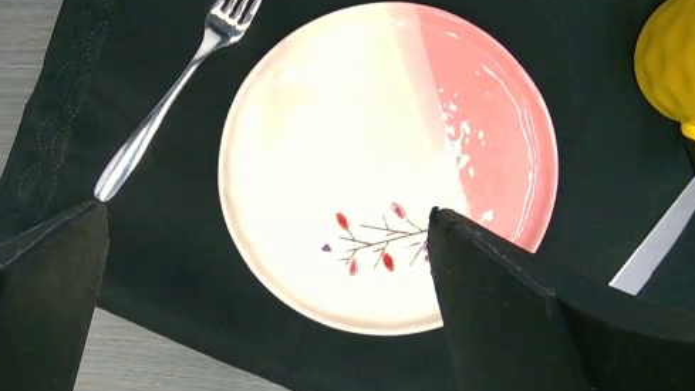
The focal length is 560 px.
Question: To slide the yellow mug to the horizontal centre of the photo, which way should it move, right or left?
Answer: left

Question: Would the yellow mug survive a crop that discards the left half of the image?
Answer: yes

